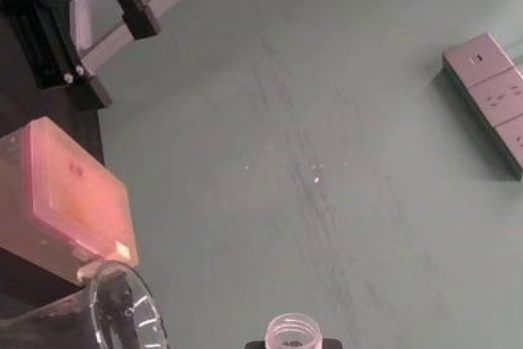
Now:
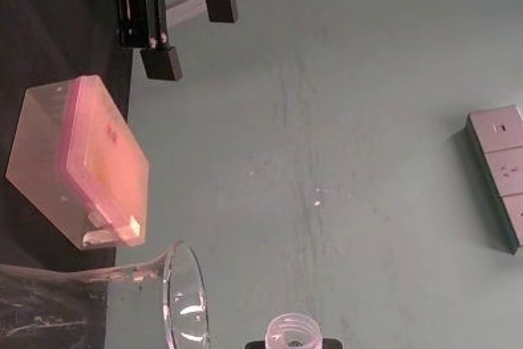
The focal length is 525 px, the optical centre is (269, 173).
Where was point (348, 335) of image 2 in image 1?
[376, 299]
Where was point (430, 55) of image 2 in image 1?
[392, 5]
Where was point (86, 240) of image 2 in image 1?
[81, 276]
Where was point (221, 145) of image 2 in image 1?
[210, 148]
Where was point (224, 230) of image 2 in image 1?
[233, 229]
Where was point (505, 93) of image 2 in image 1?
[474, 24]
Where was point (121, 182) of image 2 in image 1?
[98, 212]
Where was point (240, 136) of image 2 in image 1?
[227, 134]
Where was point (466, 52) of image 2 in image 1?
out of view
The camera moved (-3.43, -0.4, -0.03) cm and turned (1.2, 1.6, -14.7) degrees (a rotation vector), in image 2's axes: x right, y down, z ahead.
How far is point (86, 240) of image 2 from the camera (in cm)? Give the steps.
Match in image 1: (81, 276)
Lens distortion: small
With the camera's turn undone = (81, 276) rotated by (-1.2, -1.6, 14.7) degrees = (42, 235)
Shift in x = 42 - 86 = -44 px
Pixels from centre = 42 - 269 = -227 px
Depth = (focal length × move right - pixels from centre × move ahead) / shift = (525 × (-3.43) - (-227) × (-0.03)) / (-44) = (-1800.75 - 6.81) / (-44) = -1807.56 / (-44) = 41.1 cm
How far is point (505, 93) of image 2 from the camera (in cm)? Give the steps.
Match in image 1: (474, 24)
Lens distortion: small
With the camera's turn undone = (474, 24) rotated by (-1.2, -1.6, 14.7) degrees = (486, 91)
Shift in x = 486 - 505 = -19 px
Pixels from centre = 486 - 269 = 217 px
Depth = (focal length × move right - pixels from centre × move ahead) / shift = (525 × (-3.43) - 217 × (-0.03)) / (-19) = (-1800.75 - (-6.51)) / (-19) = -1794.24 / (-19) = 94.4 cm
